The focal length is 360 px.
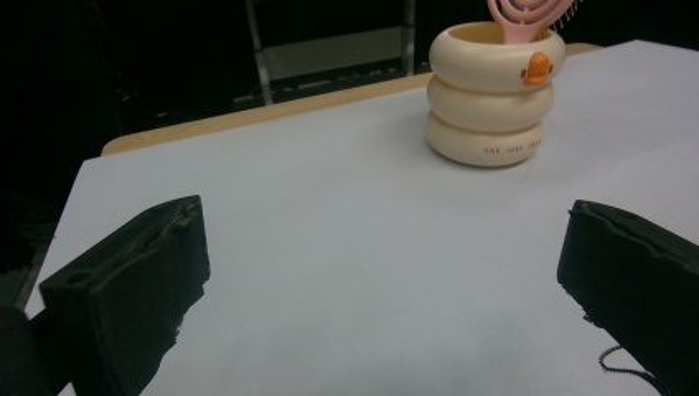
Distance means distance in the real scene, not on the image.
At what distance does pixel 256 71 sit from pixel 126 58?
0.58 metres

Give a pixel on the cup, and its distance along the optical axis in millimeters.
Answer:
[493,91], 262 millimeters

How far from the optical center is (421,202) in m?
0.27

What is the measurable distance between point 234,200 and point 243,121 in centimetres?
20.3

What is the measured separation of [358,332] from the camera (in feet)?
0.61

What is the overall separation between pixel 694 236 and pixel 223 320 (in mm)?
295

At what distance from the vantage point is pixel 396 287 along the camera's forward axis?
20.8 centimetres

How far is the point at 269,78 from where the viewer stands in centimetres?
168.6

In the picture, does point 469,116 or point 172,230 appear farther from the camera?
point 469,116

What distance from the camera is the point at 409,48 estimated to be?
178.3cm

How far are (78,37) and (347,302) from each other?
1.35 metres

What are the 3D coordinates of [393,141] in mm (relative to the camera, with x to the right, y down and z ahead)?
(44, -56, 351)

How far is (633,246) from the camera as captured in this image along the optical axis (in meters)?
0.07

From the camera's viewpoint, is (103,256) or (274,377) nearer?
(103,256)

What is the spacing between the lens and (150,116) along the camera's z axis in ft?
5.68

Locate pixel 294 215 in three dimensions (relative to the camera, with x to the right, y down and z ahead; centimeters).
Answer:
(-4.0, 1.3, 26.7)

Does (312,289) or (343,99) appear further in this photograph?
(343,99)

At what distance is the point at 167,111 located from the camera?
5.765 feet
